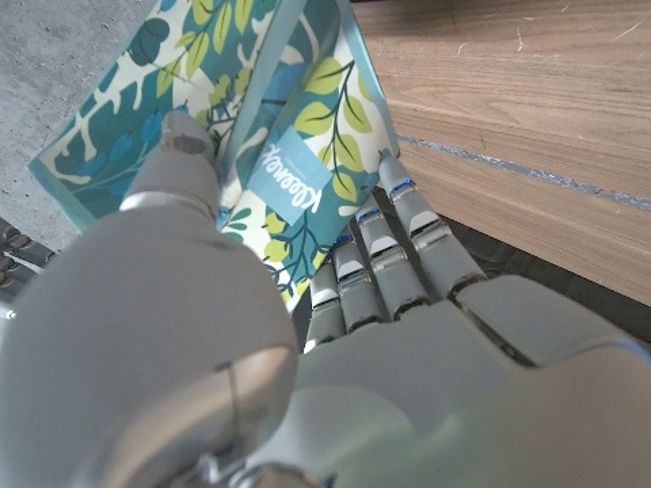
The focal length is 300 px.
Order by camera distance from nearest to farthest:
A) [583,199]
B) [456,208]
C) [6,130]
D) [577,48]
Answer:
[577,48] < [583,199] < [456,208] < [6,130]

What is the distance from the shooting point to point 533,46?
0.239 metres

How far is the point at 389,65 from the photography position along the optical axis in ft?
1.294

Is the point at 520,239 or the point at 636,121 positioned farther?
the point at 520,239

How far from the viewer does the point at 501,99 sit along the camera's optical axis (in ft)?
1.012

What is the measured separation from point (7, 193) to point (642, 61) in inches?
51.18

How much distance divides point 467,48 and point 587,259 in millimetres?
374

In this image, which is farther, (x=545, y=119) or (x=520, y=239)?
(x=520, y=239)

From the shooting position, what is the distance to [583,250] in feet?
1.399

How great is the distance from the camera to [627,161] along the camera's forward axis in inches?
10.22

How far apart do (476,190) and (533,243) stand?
147mm

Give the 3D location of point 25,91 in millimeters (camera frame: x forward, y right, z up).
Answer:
(871, -748, 353)

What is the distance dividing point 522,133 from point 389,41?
0.601 ft

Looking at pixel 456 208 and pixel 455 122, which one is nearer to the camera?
pixel 455 122

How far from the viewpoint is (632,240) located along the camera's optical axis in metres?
0.337

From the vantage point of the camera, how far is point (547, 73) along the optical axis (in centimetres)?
24.9

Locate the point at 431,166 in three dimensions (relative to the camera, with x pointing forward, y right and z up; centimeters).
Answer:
(54.6, 19.9, 13.2)

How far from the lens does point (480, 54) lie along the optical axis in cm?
28.3

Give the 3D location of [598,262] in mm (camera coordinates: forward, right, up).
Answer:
(422, 422, -26)

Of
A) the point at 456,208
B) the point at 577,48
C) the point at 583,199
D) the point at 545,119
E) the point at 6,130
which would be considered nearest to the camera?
the point at 577,48

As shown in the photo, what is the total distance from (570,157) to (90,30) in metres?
1.093

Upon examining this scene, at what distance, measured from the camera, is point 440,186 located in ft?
1.932

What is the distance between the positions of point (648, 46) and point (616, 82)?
3.2cm
